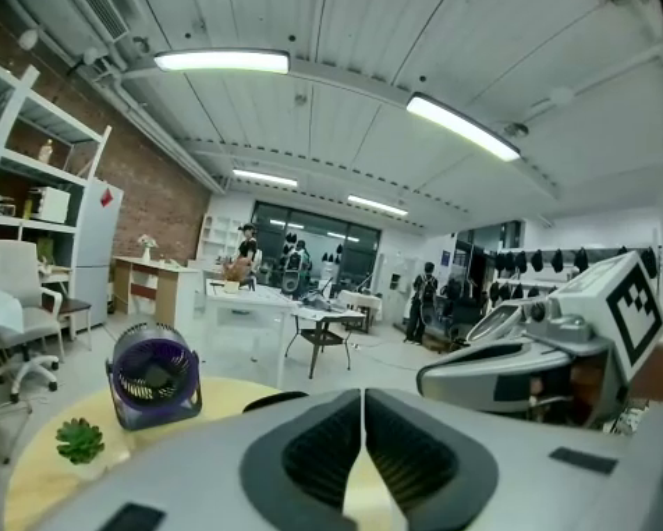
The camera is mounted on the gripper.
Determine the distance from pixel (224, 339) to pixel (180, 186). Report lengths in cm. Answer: Straight line: 323.4 cm.
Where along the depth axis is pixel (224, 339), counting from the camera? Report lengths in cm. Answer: It's roughly 239.2 cm from the lens.
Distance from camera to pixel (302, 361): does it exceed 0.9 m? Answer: Yep
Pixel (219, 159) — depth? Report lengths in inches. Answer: Looks like 152.1 in.
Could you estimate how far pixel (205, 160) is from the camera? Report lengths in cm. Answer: I'd estimate 394.5 cm.
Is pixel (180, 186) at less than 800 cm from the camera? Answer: Yep
